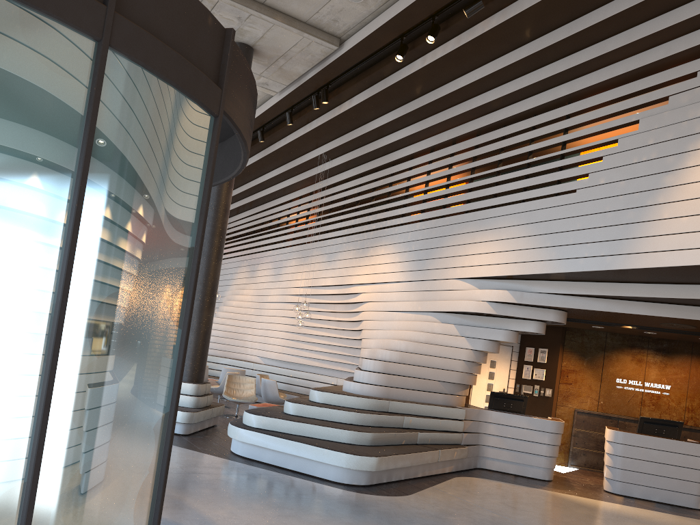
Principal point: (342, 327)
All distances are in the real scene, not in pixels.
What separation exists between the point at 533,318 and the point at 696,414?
4.19 m

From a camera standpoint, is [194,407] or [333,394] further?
[194,407]

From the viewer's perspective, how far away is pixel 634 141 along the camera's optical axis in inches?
278

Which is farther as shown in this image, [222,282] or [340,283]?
[222,282]

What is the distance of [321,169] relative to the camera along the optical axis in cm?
1343

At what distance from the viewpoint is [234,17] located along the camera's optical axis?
863 cm

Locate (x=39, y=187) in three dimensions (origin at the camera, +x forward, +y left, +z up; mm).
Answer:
(1919, 967, 446)

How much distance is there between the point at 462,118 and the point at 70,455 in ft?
28.9

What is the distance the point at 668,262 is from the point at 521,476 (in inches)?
161

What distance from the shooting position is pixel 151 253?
90.6 inches

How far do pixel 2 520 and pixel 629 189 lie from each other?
7126 mm

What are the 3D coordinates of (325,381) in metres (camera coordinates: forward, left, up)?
(13.83, 0.40, -1.24)

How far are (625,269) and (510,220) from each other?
2045 mm

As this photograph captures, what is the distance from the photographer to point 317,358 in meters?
14.0

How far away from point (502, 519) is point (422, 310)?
4.43 meters

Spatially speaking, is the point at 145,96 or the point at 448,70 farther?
the point at 448,70

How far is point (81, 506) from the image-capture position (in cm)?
214

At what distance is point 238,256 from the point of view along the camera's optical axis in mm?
18412

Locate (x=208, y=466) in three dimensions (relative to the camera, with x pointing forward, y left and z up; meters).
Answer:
(6.75, 1.51, -1.55)

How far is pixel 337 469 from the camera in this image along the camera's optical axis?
684 centimetres

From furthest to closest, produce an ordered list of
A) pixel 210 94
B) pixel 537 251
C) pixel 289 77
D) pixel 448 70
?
pixel 289 77 > pixel 448 70 > pixel 537 251 > pixel 210 94

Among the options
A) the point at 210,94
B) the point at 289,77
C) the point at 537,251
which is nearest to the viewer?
the point at 210,94

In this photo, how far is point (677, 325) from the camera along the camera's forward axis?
8.55 meters
